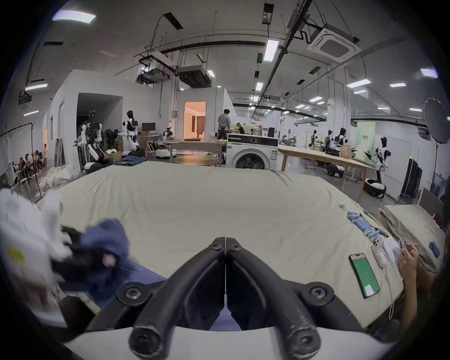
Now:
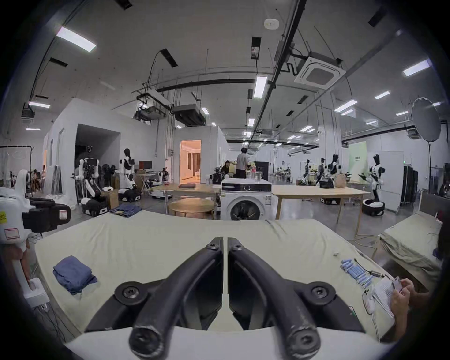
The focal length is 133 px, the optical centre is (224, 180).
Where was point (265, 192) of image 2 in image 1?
[271, 146]
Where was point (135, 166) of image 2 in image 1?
[139, 128]
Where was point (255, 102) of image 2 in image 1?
[265, 66]
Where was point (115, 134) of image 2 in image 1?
[117, 99]
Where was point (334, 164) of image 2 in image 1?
[341, 137]
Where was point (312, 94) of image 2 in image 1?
[325, 66]
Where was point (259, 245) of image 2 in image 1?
[266, 187]
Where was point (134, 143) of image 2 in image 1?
[137, 106]
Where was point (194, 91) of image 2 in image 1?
[200, 53]
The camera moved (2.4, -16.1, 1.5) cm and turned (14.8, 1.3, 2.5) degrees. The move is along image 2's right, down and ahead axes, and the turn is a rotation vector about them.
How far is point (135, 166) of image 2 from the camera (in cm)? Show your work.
Match in image 1: (139, 128)
Lens distortion: too large to triangulate
Depth by eye ≈ 481.8 cm
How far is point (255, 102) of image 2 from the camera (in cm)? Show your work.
Match in image 1: (265, 66)
Lens distortion: too large to triangulate
Depth by eye ≈ 729.8 cm
